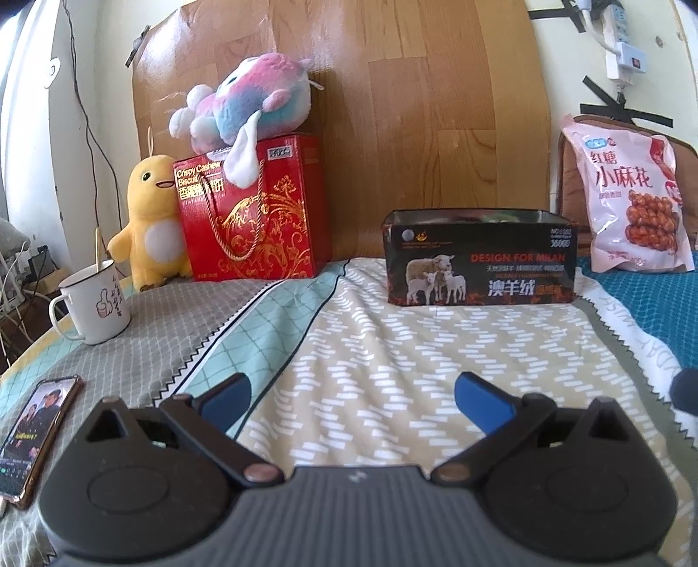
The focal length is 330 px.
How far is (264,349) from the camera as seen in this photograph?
25.2 centimetres

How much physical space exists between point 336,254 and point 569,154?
1.346ft

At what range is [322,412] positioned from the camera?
0.20m

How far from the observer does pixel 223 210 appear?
1.360 ft

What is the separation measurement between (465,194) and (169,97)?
566 millimetres

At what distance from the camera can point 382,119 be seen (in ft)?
1.39

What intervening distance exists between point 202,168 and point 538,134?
0.48 m

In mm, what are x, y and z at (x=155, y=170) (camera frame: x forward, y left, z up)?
(399, 309, 199)

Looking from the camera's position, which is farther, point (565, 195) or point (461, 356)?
point (565, 195)

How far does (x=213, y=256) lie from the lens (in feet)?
1.46

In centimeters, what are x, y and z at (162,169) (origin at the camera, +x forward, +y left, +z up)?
(40.2, 29.8, 20.0)

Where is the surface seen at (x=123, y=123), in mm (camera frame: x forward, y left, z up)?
(488, 507, 383)

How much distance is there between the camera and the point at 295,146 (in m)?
0.37

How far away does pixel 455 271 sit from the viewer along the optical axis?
0.981ft

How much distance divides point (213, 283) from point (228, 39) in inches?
16.77

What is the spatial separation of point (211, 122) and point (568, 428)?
457mm

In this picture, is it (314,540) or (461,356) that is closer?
(314,540)

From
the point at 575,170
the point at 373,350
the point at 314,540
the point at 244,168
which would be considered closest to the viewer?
the point at 314,540

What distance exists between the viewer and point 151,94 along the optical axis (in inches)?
17.70

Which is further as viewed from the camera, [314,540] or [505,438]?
[505,438]

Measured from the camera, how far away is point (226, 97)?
0.32m

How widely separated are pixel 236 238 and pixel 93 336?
24.0 cm

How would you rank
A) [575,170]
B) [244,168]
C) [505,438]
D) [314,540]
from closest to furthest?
[314,540] → [505,438] → [244,168] → [575,170]
